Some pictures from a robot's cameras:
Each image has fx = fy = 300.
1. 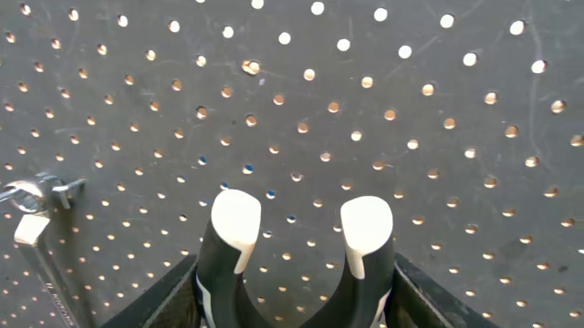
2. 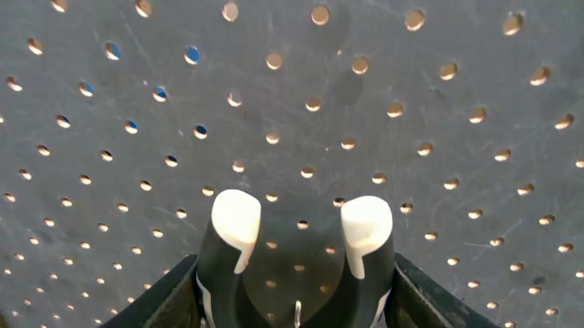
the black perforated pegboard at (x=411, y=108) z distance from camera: 92 millimeters
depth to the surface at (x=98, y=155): 113 millimeters
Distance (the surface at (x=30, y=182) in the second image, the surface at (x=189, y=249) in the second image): 72 millimeters
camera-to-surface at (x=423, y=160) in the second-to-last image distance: 138 millimeters
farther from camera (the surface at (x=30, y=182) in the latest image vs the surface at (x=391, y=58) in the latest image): the surface at (x=30, y=182) in the latest image
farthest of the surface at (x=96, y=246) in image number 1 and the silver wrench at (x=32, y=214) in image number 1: the surface at (x=96, y=246) in image number 1
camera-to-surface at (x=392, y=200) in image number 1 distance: 148 millimeters
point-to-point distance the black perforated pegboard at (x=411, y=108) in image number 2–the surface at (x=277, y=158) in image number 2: 47 millimeters
